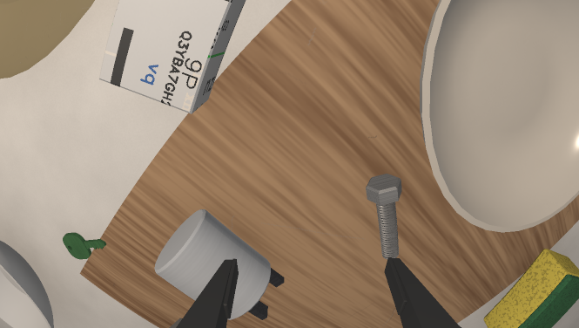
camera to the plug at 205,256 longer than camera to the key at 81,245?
No.
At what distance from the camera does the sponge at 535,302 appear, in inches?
Its depth is about 6.3 in.
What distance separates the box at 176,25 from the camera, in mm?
Somewhere near 91 mm.
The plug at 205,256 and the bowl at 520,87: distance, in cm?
Approximately 17.6 cm.
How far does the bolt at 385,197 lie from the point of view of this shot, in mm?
132 mm.
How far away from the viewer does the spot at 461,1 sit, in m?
That's 0.096 m.
